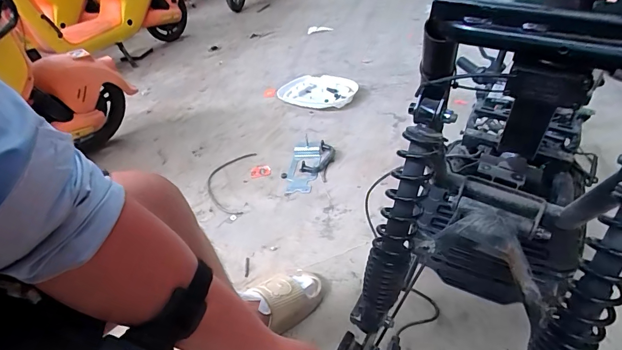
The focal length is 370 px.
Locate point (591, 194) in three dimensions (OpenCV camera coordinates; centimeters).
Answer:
(36.2, 2.6, 47.9)

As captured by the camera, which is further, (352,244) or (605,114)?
(605,114)

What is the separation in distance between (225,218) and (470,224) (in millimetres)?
723

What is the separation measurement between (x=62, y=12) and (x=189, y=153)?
1566 millimetres

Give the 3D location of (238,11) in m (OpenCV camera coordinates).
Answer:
(-0.523, -1.188, 2.698)

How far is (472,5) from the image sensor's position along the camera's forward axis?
0.305 meters

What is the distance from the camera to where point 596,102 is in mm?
1333

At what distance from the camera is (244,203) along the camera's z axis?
1129mm

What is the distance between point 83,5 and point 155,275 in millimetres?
2566

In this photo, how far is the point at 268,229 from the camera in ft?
3.458

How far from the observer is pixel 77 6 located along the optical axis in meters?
2.235

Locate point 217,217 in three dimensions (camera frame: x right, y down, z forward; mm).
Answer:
(-278, 126, 1107)

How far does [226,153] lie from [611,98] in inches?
54.38

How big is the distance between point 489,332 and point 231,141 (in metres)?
1.021

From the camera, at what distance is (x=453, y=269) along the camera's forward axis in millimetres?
817

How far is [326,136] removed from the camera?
1.403 meters

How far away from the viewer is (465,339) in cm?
73.3

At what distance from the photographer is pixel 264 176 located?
1.221 metres

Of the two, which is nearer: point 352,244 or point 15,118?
point 15,118

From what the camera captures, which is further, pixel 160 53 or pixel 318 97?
pixel 160 53

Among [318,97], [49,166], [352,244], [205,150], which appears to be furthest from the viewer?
[318,97]

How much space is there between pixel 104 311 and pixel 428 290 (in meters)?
0.684

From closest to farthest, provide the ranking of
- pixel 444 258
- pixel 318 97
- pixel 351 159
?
pixel 444 258 < pixel 351 159 < pixel 318 97
